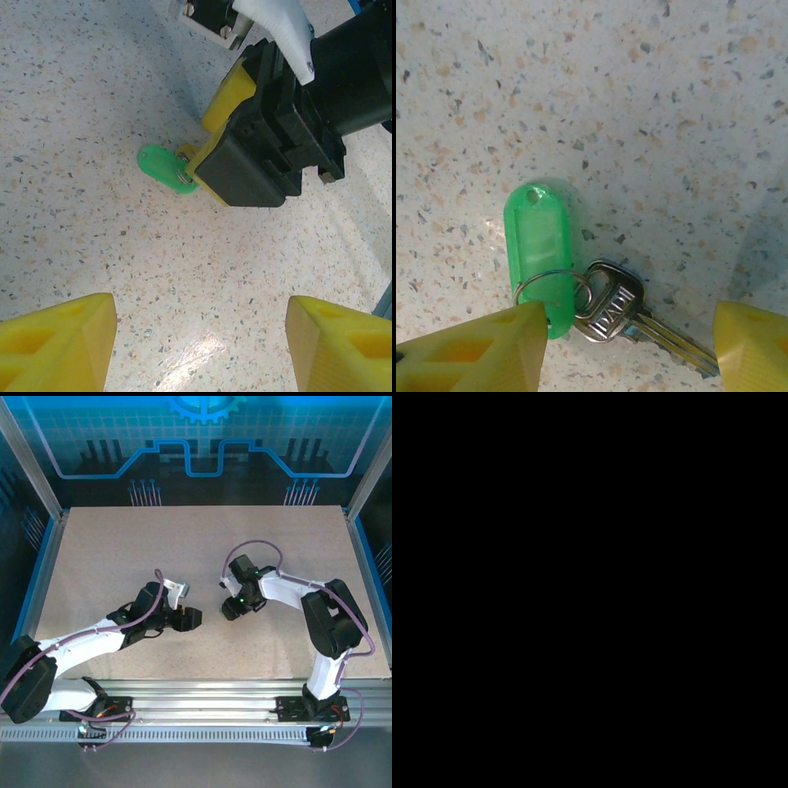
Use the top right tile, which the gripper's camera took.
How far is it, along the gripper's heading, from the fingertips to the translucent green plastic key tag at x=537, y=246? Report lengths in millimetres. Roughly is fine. about 11 mm
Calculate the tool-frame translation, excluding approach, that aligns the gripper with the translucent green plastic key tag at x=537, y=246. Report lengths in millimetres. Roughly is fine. 27 mm left / 17 mm up
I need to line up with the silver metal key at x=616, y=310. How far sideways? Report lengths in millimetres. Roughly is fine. 4 mm left
